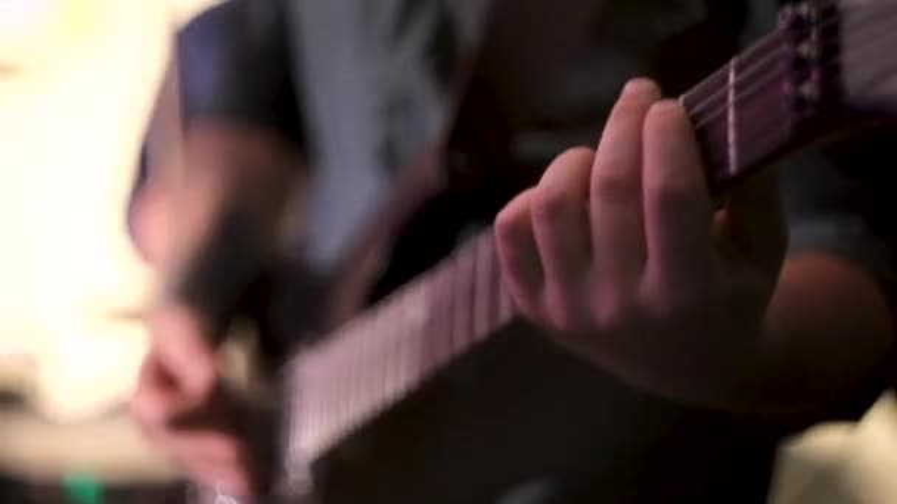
the fretboard distance from lens (millimeters) = 833
depth to the fret wire near (x=483, y=286) (millimeters) = 825
3D dist the fret wire near (x=483, y=286) to the fretboard near (x=477, y=285) (millimeters) = 8
point (x=884, y=432) camera depth (millimeters) = 766
depth reading for point (x=713, y=30) (millimeters) = 752
distance camera to point (x=509, y=335) (millimeters) = 826
camera range to point (x=480, y=211) (millimeters) = 876
dist point (x=884, y=432) to point (x=713, y=30) (millimeters) = 178
